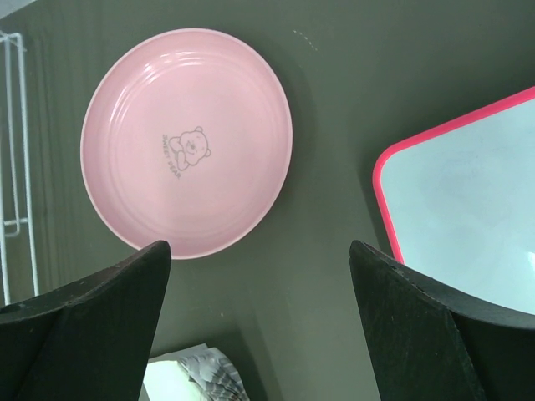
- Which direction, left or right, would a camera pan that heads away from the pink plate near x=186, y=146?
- right
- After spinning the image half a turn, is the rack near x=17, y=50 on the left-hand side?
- no
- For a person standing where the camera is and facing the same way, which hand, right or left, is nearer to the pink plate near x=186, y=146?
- left
